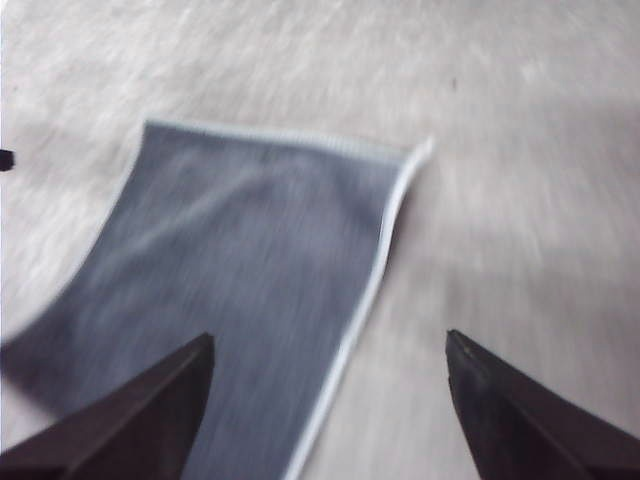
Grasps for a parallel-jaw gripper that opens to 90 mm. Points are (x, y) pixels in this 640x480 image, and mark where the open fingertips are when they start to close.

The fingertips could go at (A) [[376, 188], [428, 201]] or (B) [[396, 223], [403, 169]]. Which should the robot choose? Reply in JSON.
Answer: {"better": "A", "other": "slips"}

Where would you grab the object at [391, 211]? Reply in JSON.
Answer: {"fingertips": [[375, 190], [426, 202]]}

